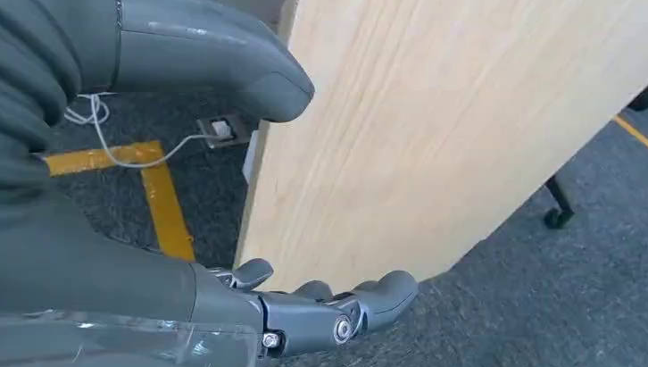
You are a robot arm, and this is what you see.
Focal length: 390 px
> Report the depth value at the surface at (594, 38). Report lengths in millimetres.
372 millimetres.
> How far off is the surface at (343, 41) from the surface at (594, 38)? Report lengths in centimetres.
28.4 centimetres.
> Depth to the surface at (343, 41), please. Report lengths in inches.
9.5 inches.
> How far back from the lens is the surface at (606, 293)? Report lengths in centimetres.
96.7 centimetres.
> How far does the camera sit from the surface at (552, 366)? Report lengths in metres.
0.808 metres.
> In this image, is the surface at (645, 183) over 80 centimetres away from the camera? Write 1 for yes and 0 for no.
1
